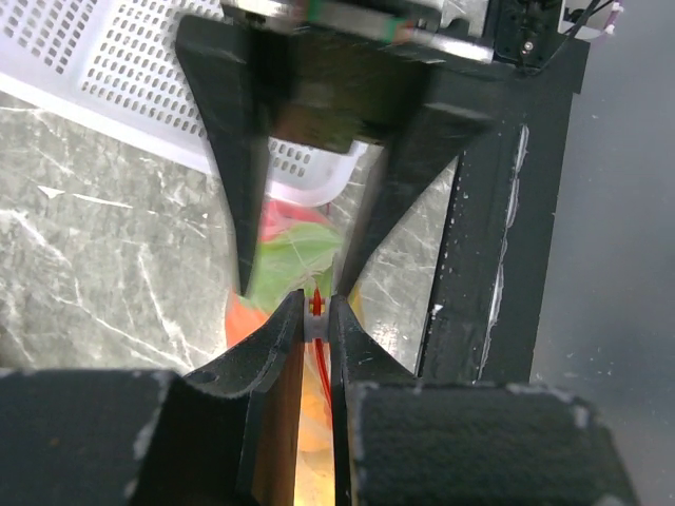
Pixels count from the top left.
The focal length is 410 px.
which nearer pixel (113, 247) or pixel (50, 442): pixel (50, 442)
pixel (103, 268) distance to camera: 42 centimetres
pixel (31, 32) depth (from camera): 38 centimetres
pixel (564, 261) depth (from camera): 46 centimetres
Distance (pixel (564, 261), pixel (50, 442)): 51 centimetres
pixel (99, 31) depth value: 44 centimetres
